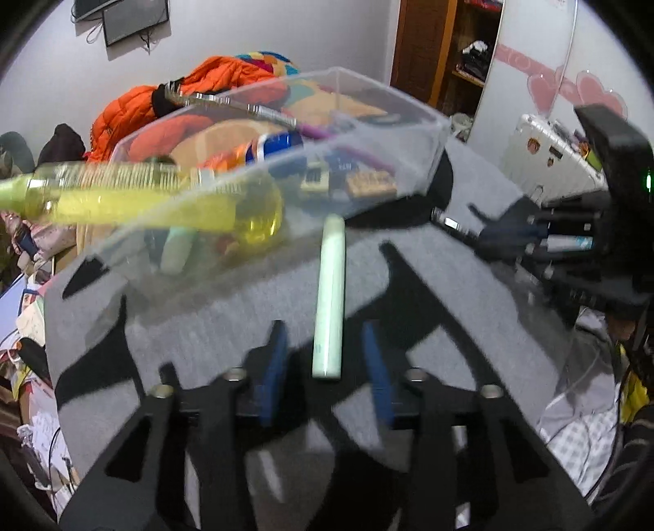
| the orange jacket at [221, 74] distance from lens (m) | 0.52 |
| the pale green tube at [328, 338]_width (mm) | 15 |
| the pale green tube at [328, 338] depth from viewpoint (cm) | 13 |
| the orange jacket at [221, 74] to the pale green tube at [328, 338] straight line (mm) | 758 |
